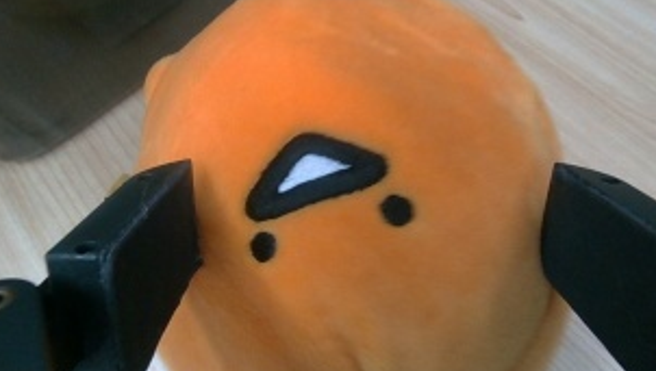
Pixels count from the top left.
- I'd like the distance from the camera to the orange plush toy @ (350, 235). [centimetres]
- 9.4 centimeters
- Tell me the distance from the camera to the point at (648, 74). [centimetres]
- 22.0 centimeters
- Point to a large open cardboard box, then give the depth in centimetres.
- no large open cardboard box in this image
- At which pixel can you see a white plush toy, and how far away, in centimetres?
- white plush toy not visible
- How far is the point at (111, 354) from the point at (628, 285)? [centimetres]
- 8.0 centimeters
